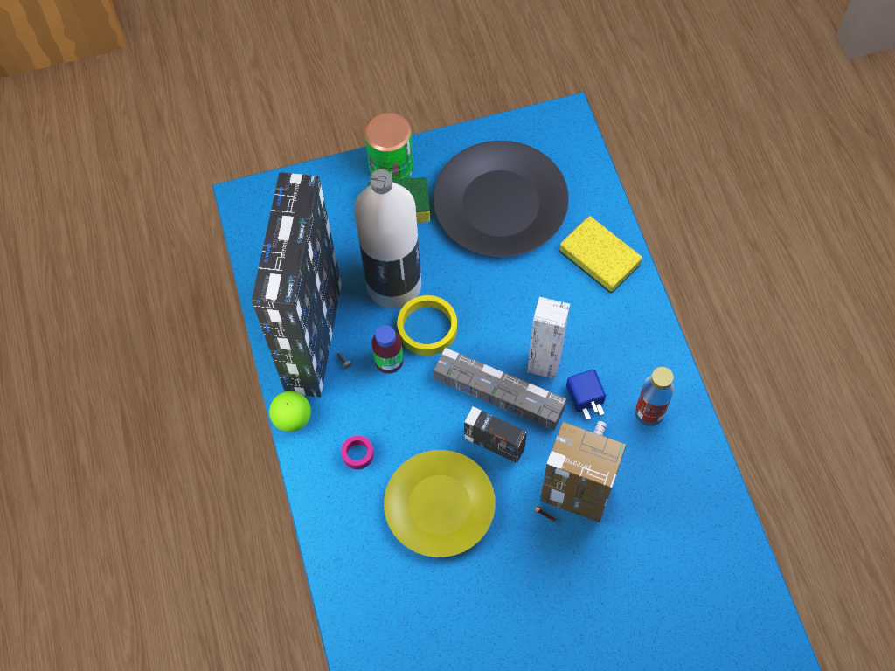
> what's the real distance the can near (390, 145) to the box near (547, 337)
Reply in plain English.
The distance of the can near (390, 145) from the box near (547, 337) is about 0.42 metres.
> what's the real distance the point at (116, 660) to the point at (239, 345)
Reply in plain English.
The distance of the point at (116, 660) from the point at (239, 345) is about 0.70 metres.
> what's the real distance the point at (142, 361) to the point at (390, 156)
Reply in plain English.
The distance of the point at (142, 361) from the point at (390, 156) is about 0.98 metres.
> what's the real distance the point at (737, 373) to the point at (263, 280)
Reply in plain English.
The distance of the point at (737, 373) from the point at (263, 280) is about 1.36 metres.
